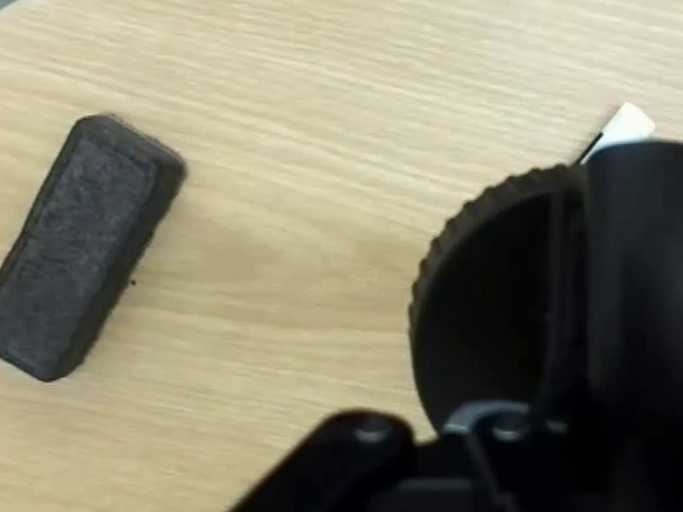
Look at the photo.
between the dark eraser-like block and the lid which is further from camera
dark eraser-like block
Sanity check: how long is the dark eraser-like block really? Measure in millimetres.
129
